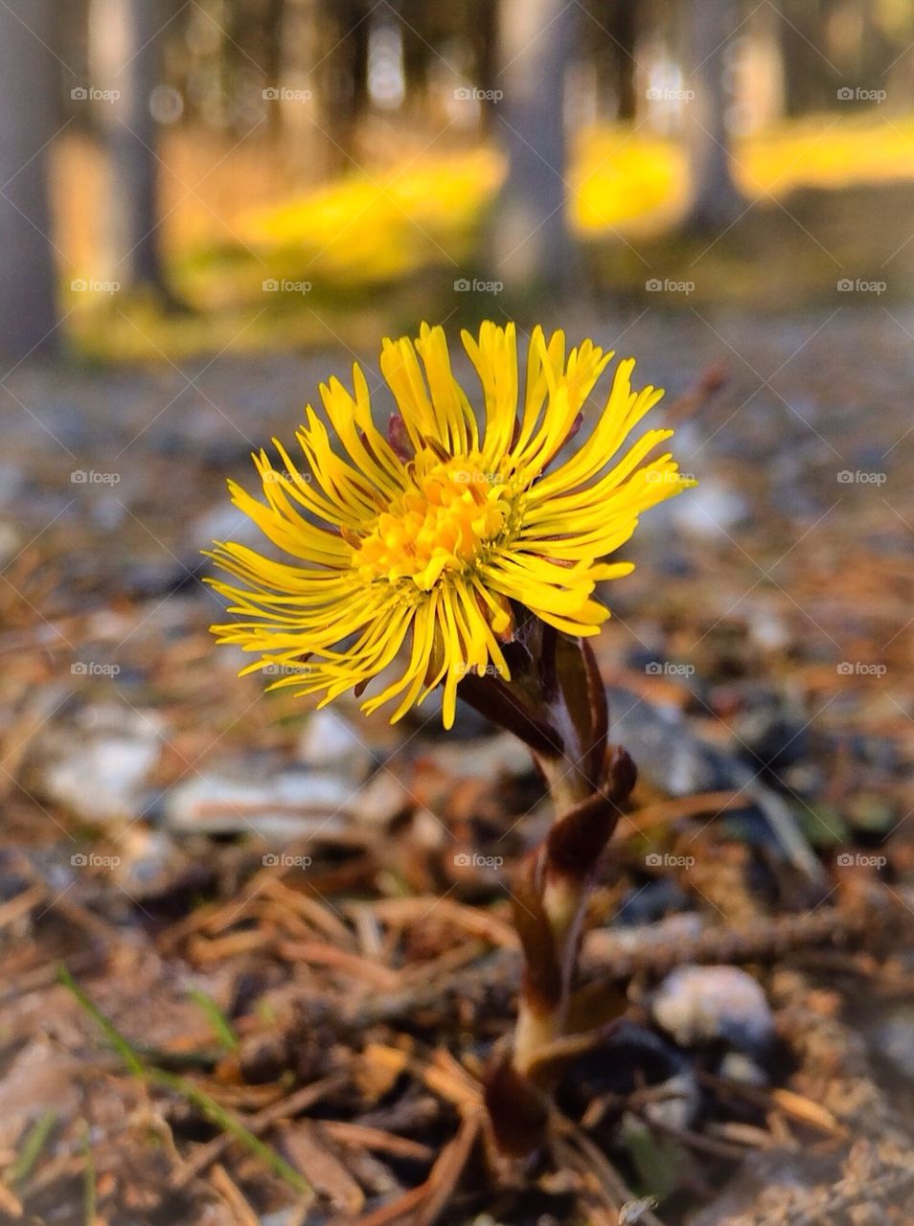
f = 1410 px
Prompt: dist the small stone at pixel (x=262, y=805) to the yellow flower at pixel (x=443, y=517)? Spell it out.
Response: Four centimetres.

Prompt: Check the length of the yellow flower at pixel (x=443, y=517). Spell it out.
Response: Three centimetres.

